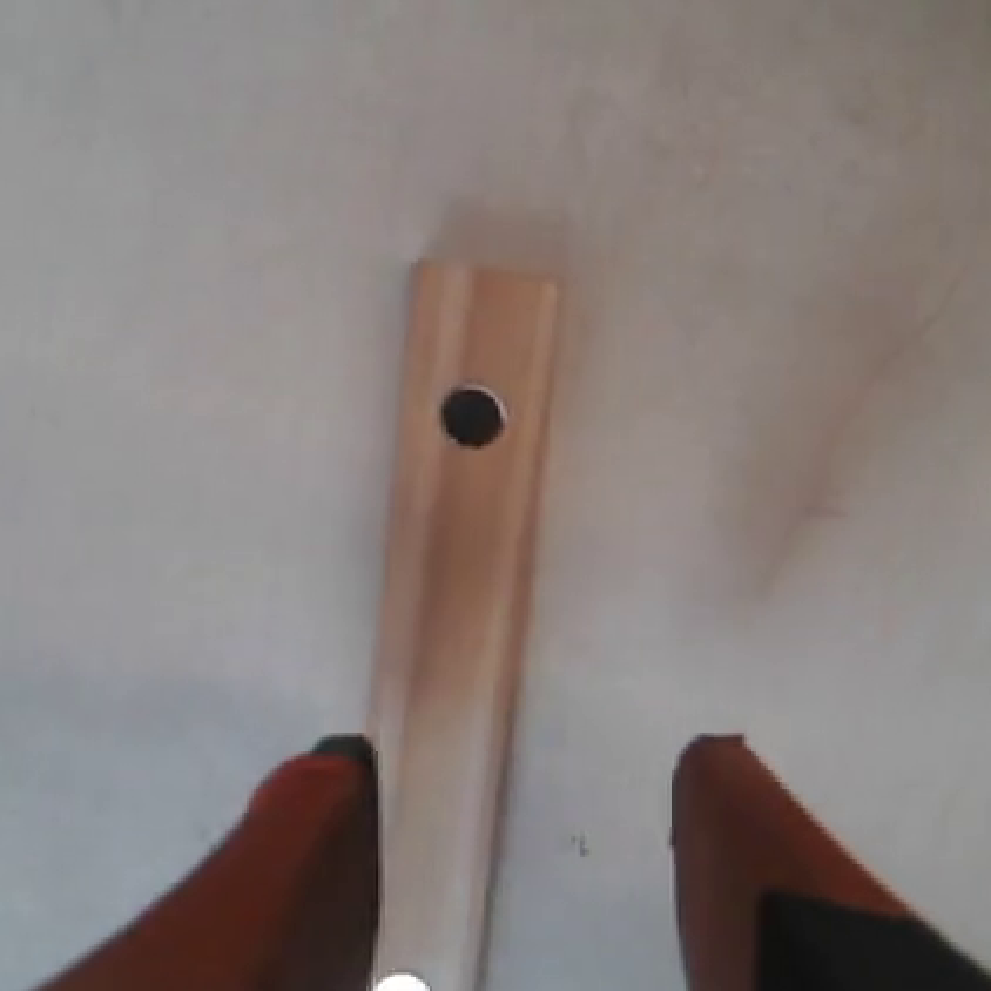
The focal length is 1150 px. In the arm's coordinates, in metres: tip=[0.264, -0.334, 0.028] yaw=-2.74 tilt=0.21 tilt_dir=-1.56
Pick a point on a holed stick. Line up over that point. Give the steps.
Holed stick: at (468, 567)
Going straight down, the gripper lands at: (515, 713)
Gap right in the image ≈ -0.005 m
Gap up in the image ≈ 0.021 m
Image right, in the arm's axes = (cos(yaw), sin(yaw)) = (cos(-2.74), sin(-2.74)) = (-0.920, -0.391)
Image up, in the arm's axes = (-sin(yaw), cos(yaw)) = (0.391, -0.920)
Move = gap right × image right + gap up × image up = -0.005 × (-0.920, -0.391) + 0.021 × (0.391, -0.920) = (0.013, -0.017) m
Target = tip + move = (0.264, -0.334) + (0.013, -0.017) = (0.277, -0.351) m
Length of the move = √(0.013² + (-0.017)²) = 0.021 m
Lined up already (within 0.02 m)? 0.021 ≥ 0.02, so no
